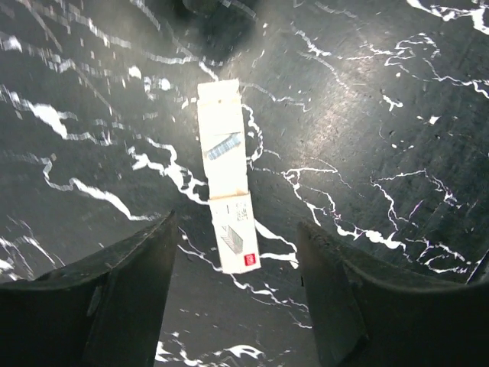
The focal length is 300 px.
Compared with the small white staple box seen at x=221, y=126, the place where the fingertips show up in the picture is lower.
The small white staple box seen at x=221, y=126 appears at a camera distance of 0.20 m.
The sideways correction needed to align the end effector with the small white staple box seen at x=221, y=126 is 0.01 m to the left.
